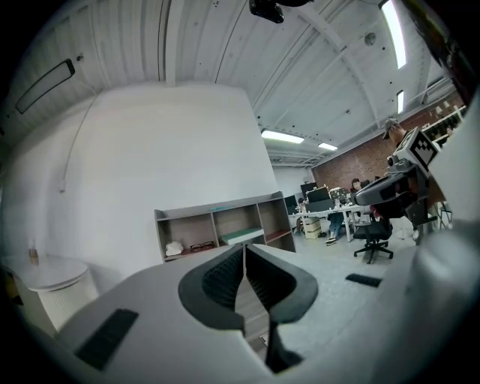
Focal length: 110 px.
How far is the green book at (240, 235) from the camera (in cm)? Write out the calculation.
Actual size ≈ 24.8 cm
Edges: (223, 240), (263, 230)
Size in pixels = sqrt((263 - 223)^2 + (240 - 230)^2) = 41 px
Depth = focal length * actual size / size in pixels = 110 * 24.8 / 41 = 66.5 cm
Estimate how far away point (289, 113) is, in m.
1.905
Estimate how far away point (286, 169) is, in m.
4.289
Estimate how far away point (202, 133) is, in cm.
86.9
